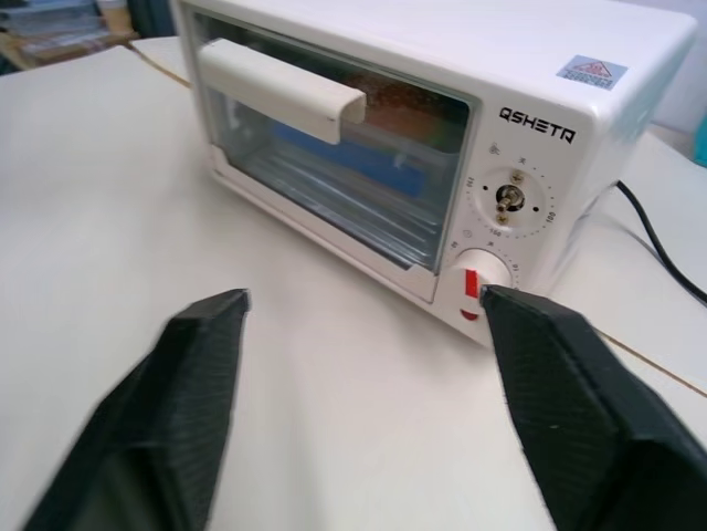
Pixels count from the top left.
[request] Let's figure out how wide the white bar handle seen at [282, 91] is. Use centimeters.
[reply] About 3.1 centimeters.
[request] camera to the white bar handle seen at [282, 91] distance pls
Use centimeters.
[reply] I'd say 24.6 centimeters.
